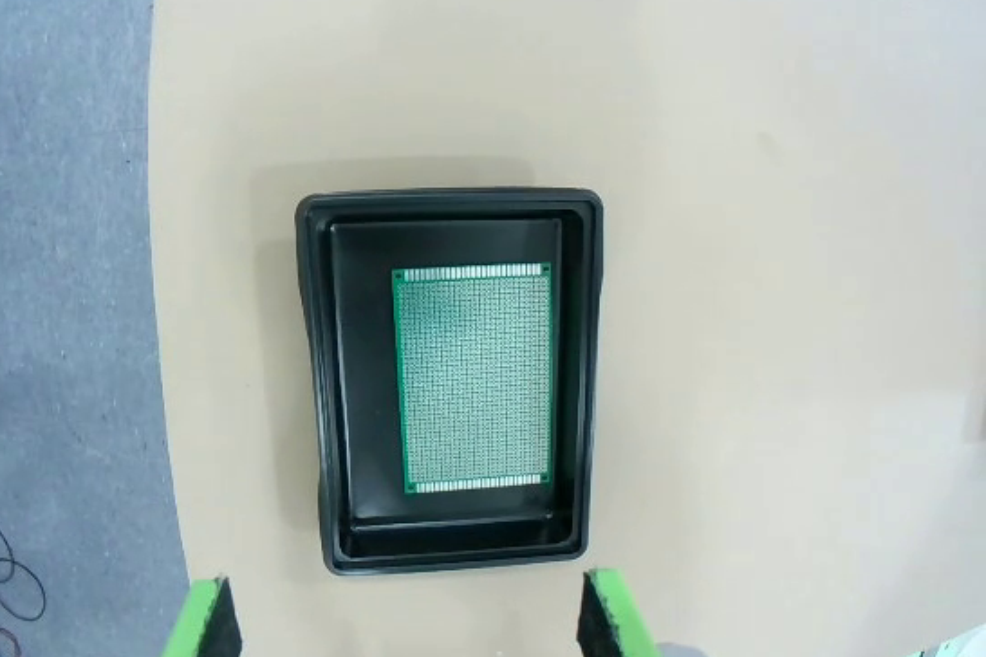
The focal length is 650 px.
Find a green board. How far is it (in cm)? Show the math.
Position in the image: (474, 323)
Endpoints: (471, 265), (481, 487)
Size in the image = sqrt((481 - 471)**2 + (487 - 265)**2) = 222 px
Physical size ~ 11.8 cm
Distance from the camera = focal length * physical size / size in the image = 650 * 11.8 / 222 = 34.5 cm
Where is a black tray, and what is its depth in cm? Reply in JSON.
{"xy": [381, 526], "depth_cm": 34.7}
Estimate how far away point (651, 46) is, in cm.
28.9
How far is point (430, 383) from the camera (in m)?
0.329
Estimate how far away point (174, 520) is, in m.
1.289
